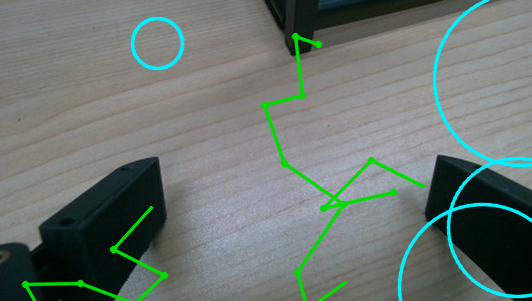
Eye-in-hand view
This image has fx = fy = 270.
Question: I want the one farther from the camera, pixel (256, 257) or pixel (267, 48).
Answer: pixel (267, 48)

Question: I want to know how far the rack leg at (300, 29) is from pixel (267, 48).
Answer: approximately 0.7 inches

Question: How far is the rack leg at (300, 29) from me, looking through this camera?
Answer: approximately 4.0 inches

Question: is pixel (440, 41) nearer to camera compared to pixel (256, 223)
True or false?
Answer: false

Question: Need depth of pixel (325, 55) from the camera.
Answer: approximately 4.4 inches

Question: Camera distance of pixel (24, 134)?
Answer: approximately 3.8 inches

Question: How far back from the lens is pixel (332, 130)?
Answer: approximately 3.8 inches

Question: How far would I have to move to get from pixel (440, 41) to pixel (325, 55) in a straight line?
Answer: approximately 2.0 inches

